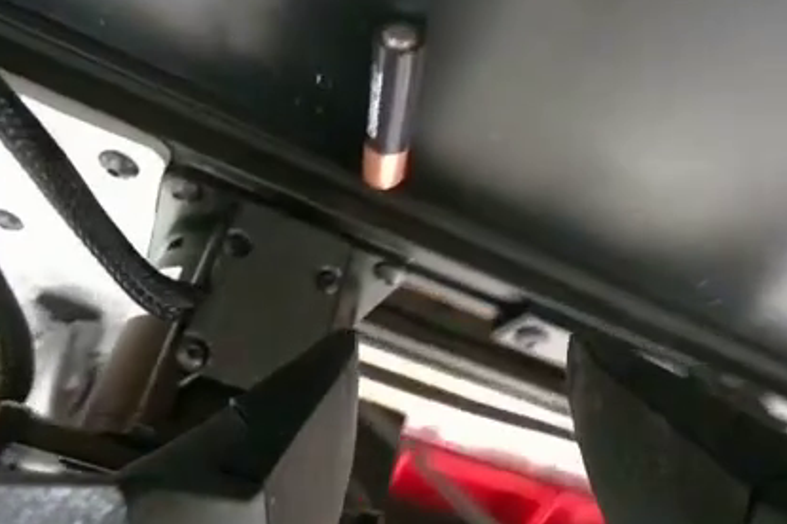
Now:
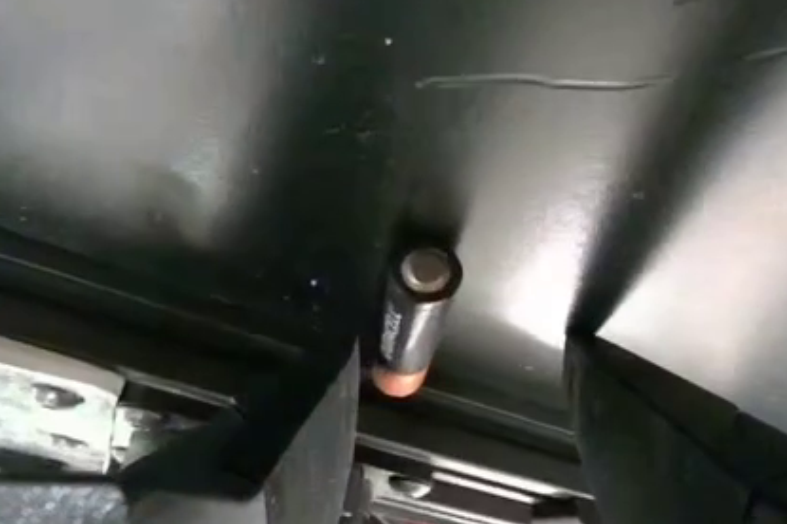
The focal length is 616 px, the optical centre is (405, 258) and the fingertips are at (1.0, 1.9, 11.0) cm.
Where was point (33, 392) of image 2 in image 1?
[102, 158]
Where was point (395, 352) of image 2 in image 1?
[379, 125]
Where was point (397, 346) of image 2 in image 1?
[380, 117]
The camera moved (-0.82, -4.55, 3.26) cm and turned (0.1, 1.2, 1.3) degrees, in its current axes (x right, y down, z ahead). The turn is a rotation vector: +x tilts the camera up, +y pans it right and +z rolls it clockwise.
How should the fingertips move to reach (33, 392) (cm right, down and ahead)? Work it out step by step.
In image 1: (102, 158)
Lens distortion: small
Corrected for the turn = (102, 158) rotated by (-0.1, -1.2, -1.3) degrees = (84, 165)
Disparity in y = 165 - 392 = -227 px
Pixels from centre = 165 - 258 = -93 px
Depth = (focal length * move down - pixels from centre * move ahead) / disparity = (616 * (-4.55) - (-93) * 3.26) / (-227) = (-2802.8 - (-303.18)) / (-227) = -2499.62 / (-227) = 11.0 cm
Right of the camera = (x - centre x) * depth / focal length = (33 - 405) * 11.0 / 616 = -6.6 cm
Down from the camera = (y - centre y) * depth / focal length = (392 - 258) * 11.0 / 616 = 2.4 cm
From the fingertips = (right, down, depth) - fingertips = (-6.6, 2.4, 11.0) - (1.0, 1.9, 11.0) = (-7.6, 0.5, 0.0) cm
Between the fingers? no
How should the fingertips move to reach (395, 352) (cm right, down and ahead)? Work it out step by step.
In image 1: (379, 125)
Lens distortion: small
Corrected for the turn = (379, 125) rotated by (-0.1, -1.2, -1.3) degrees = (363, 127)
Disparity in y = 127 - 352 = -225 px
Pixels from centre = 127 - 258 = -131 px
Depth = (focal length * move down - pixels from centre * move ahead) / disparity = (616 * (-4.55) - (-131) * 3.26) / (-225) = (-2802.8 - (-427.06)) / (-225) = -2375.74 / (-225) = 10.6 cm
Right of the camera = (x - centre x) * depth / focal length = (395 - 405) * 10.6 / 616 = -0.2 cm
Down from the camera = (y - centre y) * depth / focal length = (352 - 258) * 10.6 / 616 = 1.6 cm
From the fingertips = (right, down, depth) - fingertips = (-0.2, 1.6, 10.6) - (1.0, 1.9, 11.0) = (-1.2, -0.3, -0.4) cm
Between the fingers? yes
